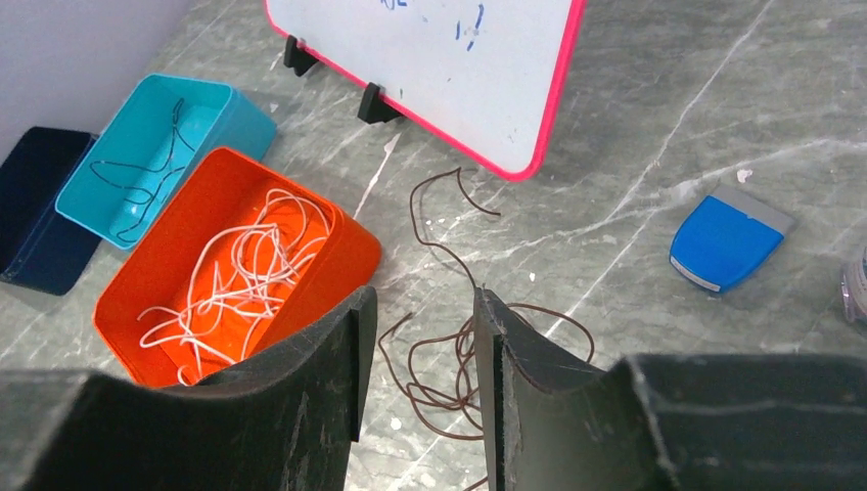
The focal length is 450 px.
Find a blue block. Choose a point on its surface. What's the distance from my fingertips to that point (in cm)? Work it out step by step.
Where the fingertips would meet: pixel (424, 299), depth ≈ 14.9 cm
Blue block: pixel (735, 229), depth ≈ 23.7 cm
Forward = object depth − fingertip depth = 23.7 − 14.9 = 8.8 cm
Right of the fingertips ≈ 16.4 cm
Down from the fingertips ≈ -2.6 cm
Total distance = √(forward² + right² + down²) = √(8.8² + 16.4² + (-2.6)²) = 18.8 cm
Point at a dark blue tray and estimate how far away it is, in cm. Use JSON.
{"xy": [46, 246], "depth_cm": 46.8}
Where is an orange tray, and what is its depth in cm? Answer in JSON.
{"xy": [218, 202], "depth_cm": 41.3}
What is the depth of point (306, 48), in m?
0.452
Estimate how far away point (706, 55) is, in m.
0.308
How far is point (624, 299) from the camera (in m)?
0.265
